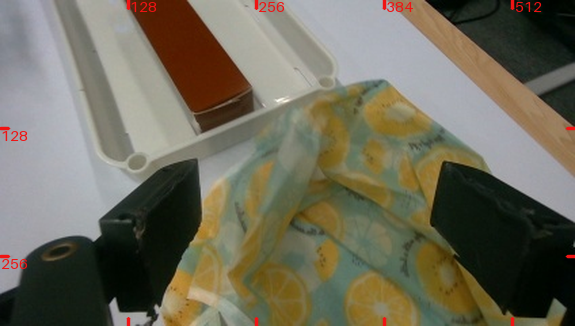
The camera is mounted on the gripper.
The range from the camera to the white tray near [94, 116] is 22.9 cm.
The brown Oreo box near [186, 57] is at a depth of 22.9 cm.
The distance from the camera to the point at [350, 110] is 22.1 cm.
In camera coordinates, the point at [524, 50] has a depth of 127.5 cm.
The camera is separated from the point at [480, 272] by 7.6 cm.
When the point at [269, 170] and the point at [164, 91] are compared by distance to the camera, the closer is the point at [269, 170].
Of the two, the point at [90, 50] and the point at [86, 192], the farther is the point at [90, 50].
